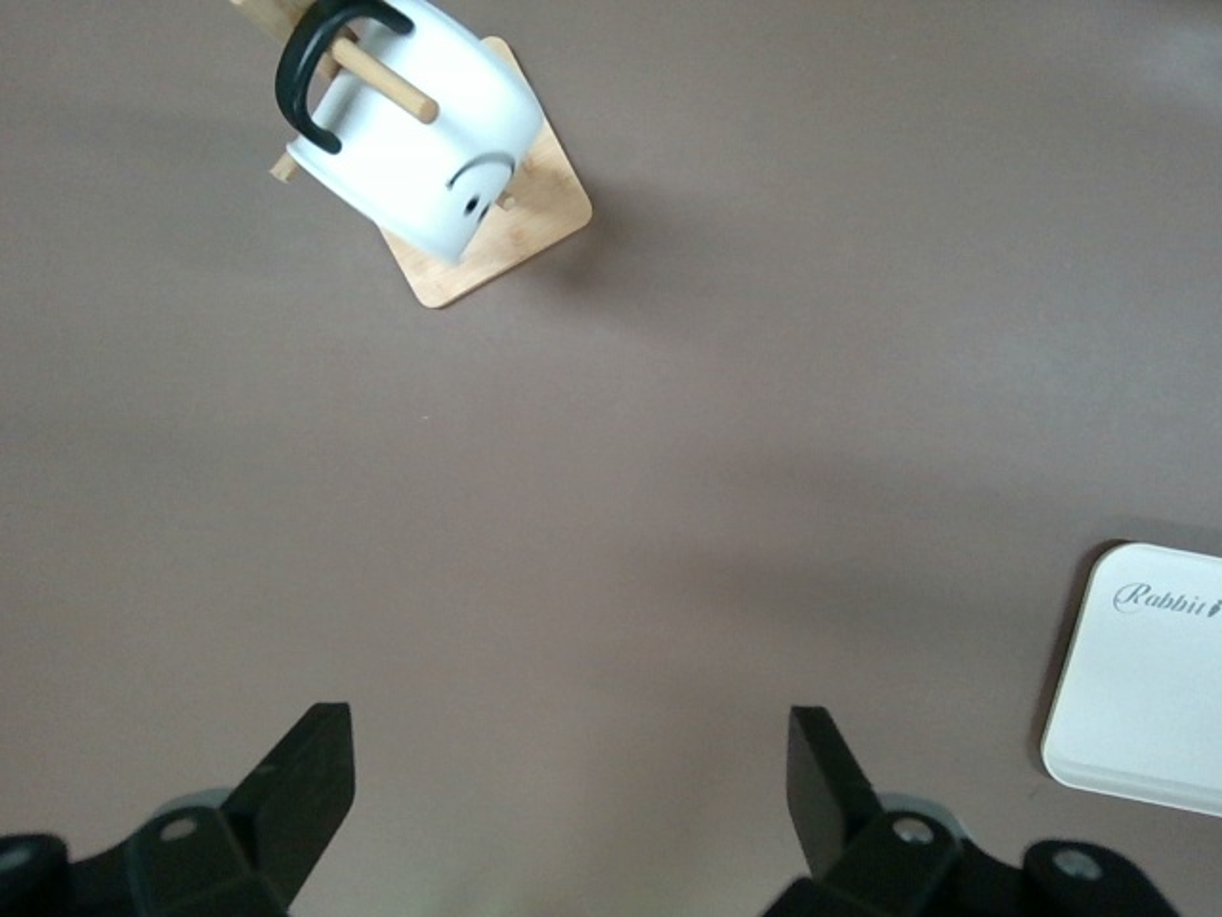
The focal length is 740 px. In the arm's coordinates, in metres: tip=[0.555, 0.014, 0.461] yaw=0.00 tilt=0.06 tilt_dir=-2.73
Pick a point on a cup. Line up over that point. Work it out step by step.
Cup: at (422, 180)
Going straight down, the gripper lands at: (636, 478)
Gap right in the image ≈ -0.083 m
Gap up in the image ≈ 0.170 m
Image right, in the arm's axes = (cos(yaw), sin(yaw)) = (cos(0.00), sin(0.00)) = (1.000, 0.000)
Image up, in the arm's axes = (-sin(yaw), cos(yaw)) = (0.000, 1.000)
Move = gap right · image right + gap up · image up = -0.083 · (1.000, 0.000) + 0.170 · (0.000, 1.000) = (-0.083, 0.170) m
Target = tip + move = (0.555, 0.014) + (-0.083, 0.170) = (0.472, 0.184) m
Distance to move = √((-0.083)² + 0.170²) = 0.189 m
Lined up before the move (within 0.02 m)? 0.189 ≥ 0.02, so no
